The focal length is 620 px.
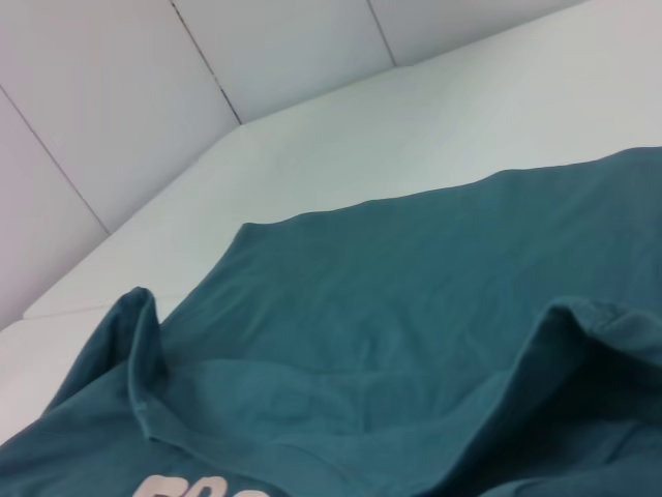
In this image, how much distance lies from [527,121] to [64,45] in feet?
2.62

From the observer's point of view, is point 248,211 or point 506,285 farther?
point 248,211

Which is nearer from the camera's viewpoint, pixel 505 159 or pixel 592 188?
pixel 592 188

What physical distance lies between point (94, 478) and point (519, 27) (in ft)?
2.69

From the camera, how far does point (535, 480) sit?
27.9cm

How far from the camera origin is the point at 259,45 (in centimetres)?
119.3

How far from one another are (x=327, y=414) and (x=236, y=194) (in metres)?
0.57

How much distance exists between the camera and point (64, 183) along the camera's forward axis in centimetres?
103.5

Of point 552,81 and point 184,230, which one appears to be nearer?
point 552,81

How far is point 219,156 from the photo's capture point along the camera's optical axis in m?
1.17

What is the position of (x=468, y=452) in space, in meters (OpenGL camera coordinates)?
(0.063, -0.097, -0.303)

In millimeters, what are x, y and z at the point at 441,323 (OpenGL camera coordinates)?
(69, -47, -413)

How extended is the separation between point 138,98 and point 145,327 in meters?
0.76

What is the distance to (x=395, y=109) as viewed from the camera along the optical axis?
2.900 feet

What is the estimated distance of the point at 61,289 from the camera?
91.7 cm

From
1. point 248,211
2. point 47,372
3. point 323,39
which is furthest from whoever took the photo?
point 323,39

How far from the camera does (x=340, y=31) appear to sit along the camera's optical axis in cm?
109.1

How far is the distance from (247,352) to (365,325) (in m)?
0.11

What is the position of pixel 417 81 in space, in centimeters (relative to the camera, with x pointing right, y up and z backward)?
(12.2, 25.8, -95.2)

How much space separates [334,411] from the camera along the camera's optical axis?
0.39m

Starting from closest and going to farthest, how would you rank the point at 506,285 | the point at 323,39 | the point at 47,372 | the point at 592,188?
1. the point at 506,285
2. the point at 592,188
3. the point at 47,372
4. the point at 323,39

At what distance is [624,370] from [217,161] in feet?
3.07

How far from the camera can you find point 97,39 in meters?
1.11
